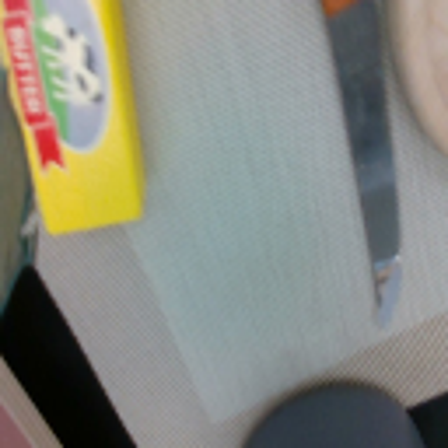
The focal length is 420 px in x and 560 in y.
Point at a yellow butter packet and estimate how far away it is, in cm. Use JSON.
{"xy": [71, 96], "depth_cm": 14.2}
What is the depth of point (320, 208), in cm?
17.2
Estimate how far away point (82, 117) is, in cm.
14.4
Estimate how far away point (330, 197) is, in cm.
17.1
